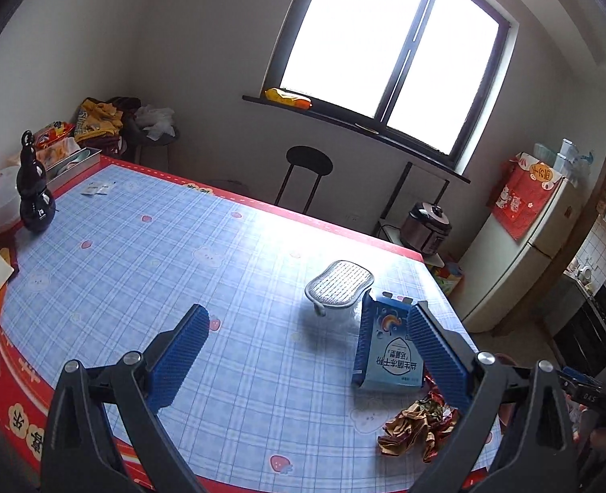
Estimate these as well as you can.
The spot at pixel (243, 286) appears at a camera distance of 440 mm.
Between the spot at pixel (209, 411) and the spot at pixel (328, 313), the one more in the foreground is the spot at pixel (209, 411).
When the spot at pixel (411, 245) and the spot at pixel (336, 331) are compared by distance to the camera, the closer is the spot at pixel (336, 331).
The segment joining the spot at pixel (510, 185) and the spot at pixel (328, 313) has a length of 1756 mm.
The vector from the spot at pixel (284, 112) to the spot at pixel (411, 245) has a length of 1039 mm.
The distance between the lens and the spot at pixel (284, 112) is 1195 mm.
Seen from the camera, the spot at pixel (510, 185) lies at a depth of 1265 mm.
